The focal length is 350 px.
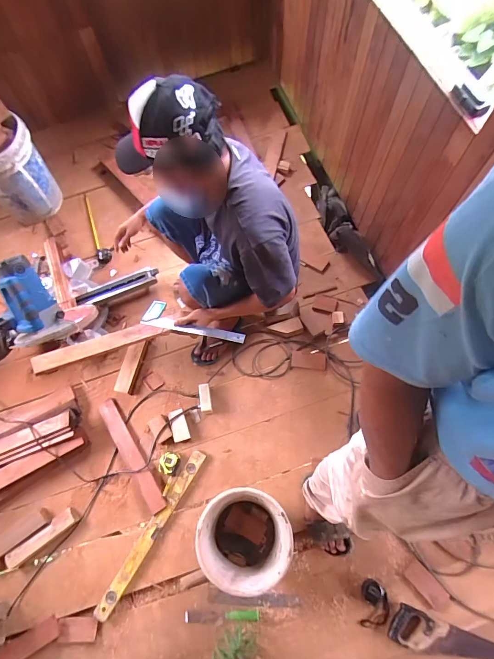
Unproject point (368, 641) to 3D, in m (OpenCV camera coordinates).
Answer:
(0.365, 0.948, 1.001)

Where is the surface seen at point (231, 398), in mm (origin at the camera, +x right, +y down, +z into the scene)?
(-65, 275, 1335)

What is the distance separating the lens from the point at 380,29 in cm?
108.4

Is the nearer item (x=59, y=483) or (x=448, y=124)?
(x=448, y=124)

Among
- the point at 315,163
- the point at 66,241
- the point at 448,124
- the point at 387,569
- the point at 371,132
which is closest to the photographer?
the point at 448,124

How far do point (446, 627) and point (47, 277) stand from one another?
1807mm

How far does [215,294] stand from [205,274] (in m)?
0.065

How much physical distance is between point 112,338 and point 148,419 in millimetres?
483

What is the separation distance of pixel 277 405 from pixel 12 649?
3.860 feet

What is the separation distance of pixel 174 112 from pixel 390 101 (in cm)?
81.3

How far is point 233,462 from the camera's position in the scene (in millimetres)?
1248

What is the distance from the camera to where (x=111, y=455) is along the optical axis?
124.0 centimetres

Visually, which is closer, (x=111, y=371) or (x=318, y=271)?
(x=111, y=371)

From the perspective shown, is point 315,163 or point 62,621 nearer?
point 62,621

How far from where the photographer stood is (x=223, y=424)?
1291 millimetres

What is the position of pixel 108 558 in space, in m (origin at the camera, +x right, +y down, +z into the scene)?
(-0.476, 0.786, 1.106)

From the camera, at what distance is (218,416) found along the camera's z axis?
130.1 centimetres

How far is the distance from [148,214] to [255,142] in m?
0.946

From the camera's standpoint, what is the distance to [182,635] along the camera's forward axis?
3.418 feet

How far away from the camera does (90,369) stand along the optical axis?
1391mm

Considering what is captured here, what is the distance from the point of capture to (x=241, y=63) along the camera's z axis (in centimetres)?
189.7

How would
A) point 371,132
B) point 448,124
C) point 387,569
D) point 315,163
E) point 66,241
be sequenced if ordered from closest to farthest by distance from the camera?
point 448,124 < point 387,569 < point 371,132 < point 66,241 < point 315,163

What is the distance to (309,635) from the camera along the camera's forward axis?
1.029 m
